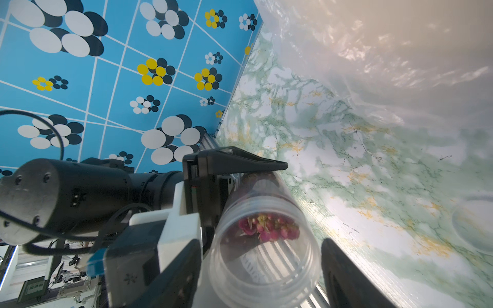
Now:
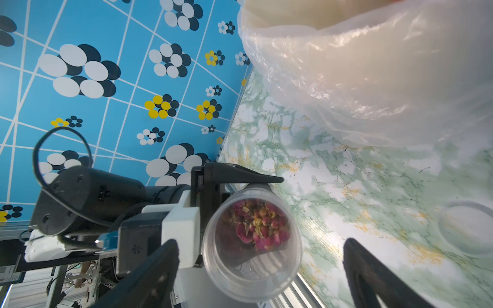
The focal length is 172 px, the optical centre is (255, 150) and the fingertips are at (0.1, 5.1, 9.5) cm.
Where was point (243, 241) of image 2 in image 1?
[247, 233]
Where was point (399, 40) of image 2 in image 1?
out of view
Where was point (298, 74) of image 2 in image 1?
[325, 23]
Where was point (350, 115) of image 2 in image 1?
[390, 82]
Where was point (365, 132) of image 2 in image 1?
[405, 108]
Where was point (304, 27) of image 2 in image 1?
out of view
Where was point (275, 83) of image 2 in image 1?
[289, 40]
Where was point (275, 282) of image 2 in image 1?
[288, 291]
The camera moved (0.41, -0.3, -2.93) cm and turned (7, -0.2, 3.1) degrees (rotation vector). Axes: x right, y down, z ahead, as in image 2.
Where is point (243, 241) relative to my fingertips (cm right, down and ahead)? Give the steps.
Same point in image 1: (247, 233)
Lens distortion: small, but non-square pixels can throw off triangulation
Estimated depth ~ 14.1 cm
Right of the camera ~ -1.0 cm
Down from the camera ~ 6.9 cm
Offset = (right, down, depth) - fingertips = (-1.0, 6.9, 14.1) - (0.1, 5.1, 9.5) = (-1.1, 1.8, 4.6) cm
Between the fingers? no
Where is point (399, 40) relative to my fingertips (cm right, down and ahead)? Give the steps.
Same point in image 1: out of view, so can't triangulate
Estimated depth ~ 8.8 cm
Right of the camera ~ 7.3 cm
Down from the camera ~ -5.2 cm
Offset = (right, down, depth) - fingertips = (7.3, -5.2, 8.8) - (0.1, 5.1, 9.5) = (7.2, -10.3, -0.7) cm
Between the fingers? no
